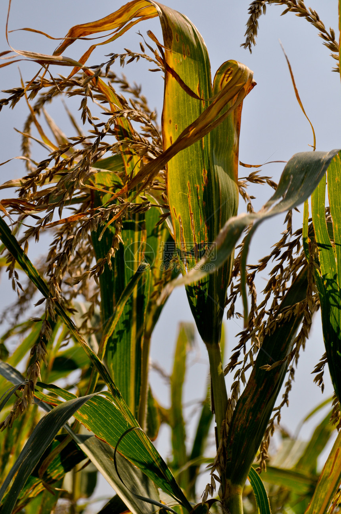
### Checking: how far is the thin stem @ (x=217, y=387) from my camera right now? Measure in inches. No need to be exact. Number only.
23

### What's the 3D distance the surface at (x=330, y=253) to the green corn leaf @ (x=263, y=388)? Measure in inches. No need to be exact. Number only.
7

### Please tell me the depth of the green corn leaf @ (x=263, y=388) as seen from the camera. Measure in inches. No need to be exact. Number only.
23

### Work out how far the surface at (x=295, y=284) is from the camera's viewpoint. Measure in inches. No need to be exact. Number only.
24

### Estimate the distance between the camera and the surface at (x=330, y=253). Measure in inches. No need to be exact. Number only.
23

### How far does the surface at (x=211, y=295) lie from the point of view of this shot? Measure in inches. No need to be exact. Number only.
23

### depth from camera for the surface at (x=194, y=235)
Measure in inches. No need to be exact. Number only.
23

